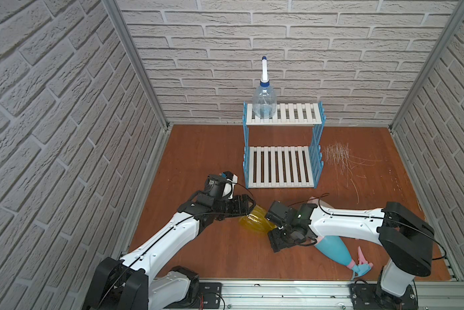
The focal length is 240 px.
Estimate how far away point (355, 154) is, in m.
1.12
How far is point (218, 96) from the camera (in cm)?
113.7
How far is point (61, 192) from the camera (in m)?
0.64
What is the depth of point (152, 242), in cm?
49.3
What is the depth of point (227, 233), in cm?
88.2
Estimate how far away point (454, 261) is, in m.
0.87
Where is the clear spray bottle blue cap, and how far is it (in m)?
(264, 101), 0.888 m
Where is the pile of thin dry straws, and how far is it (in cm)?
(339, 152), 112.3 cm
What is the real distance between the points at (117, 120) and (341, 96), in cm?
94.6
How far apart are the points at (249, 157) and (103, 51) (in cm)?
65.5
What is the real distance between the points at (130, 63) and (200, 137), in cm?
42.1
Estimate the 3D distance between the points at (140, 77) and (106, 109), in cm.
26.4
